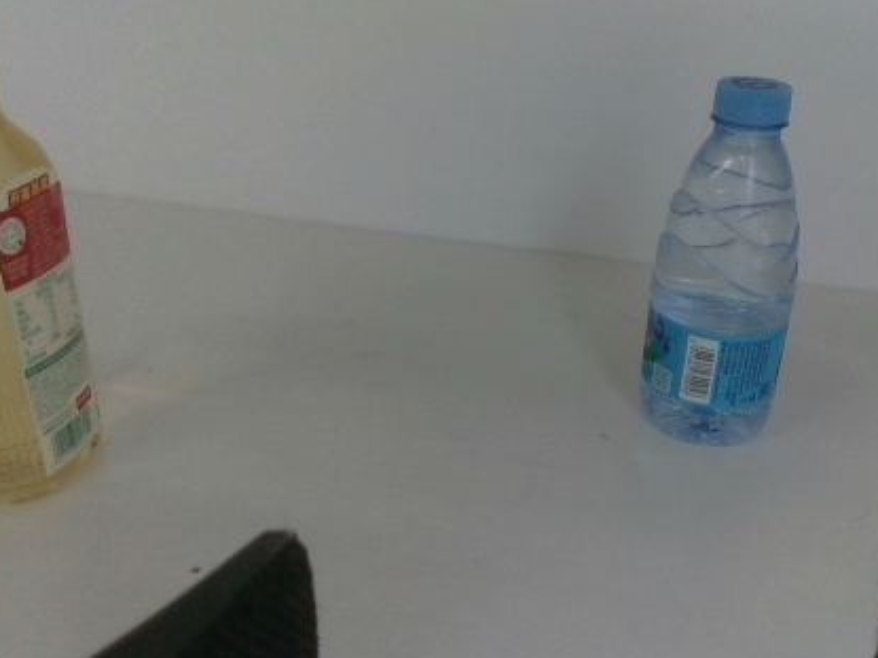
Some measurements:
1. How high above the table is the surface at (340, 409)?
0.000 metres.
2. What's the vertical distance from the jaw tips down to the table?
0.165 metres.
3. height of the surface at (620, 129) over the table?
0.098 metres.
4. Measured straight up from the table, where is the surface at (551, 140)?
0.086 metres.
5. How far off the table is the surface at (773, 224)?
0.117 metres.
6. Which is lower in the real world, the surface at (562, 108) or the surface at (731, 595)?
The surface at (731, 595).
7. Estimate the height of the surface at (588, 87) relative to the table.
0.122 metres.
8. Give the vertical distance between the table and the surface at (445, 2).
0.164 metres.
